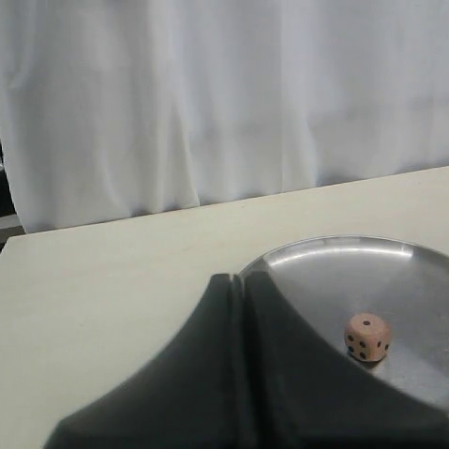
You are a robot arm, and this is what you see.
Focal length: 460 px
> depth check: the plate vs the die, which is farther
plate
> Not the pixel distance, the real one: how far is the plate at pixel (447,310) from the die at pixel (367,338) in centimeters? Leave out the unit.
10.7
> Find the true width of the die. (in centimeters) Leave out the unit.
3.4
